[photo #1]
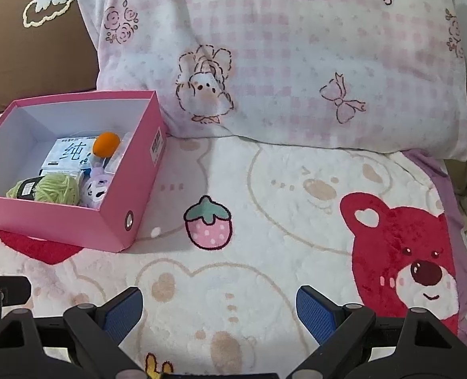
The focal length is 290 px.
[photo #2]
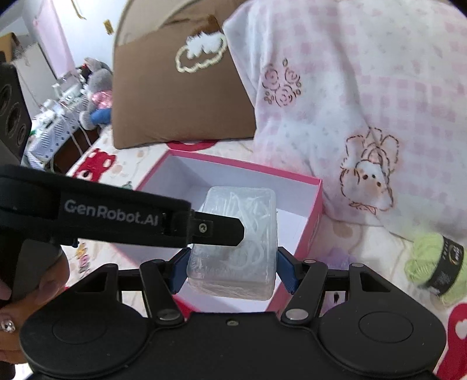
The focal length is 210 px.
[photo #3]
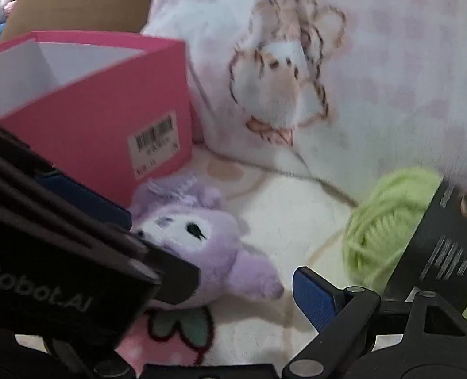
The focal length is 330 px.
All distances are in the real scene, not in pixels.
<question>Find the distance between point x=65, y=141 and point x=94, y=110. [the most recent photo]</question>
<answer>About 26 mm apart.</answer>
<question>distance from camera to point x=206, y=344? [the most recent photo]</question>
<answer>Approximately 155 mm.</answer>
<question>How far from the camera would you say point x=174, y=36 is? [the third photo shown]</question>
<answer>The depth is 283 mm.</answer>
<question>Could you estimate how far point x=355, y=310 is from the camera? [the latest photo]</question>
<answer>Approximately 84 mm.</answer>
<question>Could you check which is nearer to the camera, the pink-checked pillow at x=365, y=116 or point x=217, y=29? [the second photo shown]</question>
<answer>Looks like the pink-checked pillow at x=365, y=116.</answer>
